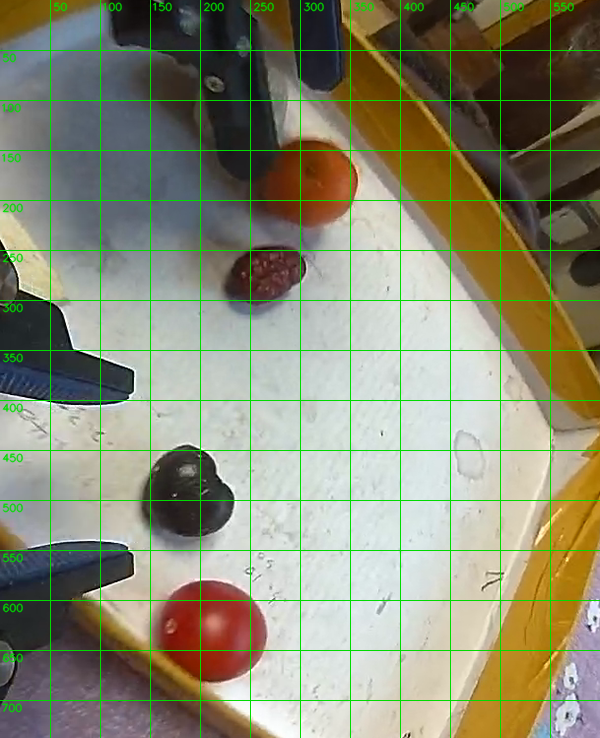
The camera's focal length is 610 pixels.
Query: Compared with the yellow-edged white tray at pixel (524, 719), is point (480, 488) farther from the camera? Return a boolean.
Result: True
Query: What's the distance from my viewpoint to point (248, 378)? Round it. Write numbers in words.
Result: Twenty-one centimetres.
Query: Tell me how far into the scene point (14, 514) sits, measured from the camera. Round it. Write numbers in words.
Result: Fifteen centimetres.
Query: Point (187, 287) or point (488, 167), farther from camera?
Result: Point (488, 167).
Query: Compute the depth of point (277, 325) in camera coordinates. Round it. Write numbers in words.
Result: Twenty-two centimetres.
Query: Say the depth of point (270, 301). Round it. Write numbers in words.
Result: Twenty-two centimetres.
